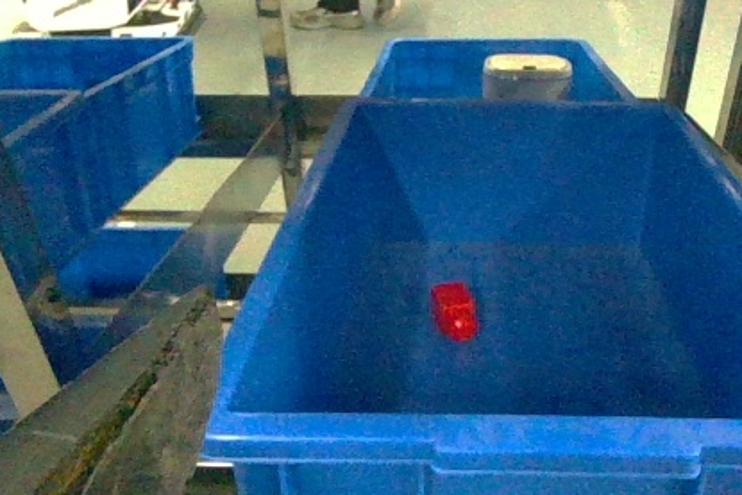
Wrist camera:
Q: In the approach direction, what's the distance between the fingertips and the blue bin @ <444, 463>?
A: 0.131 meters
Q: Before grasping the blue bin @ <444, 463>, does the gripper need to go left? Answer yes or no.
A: yes
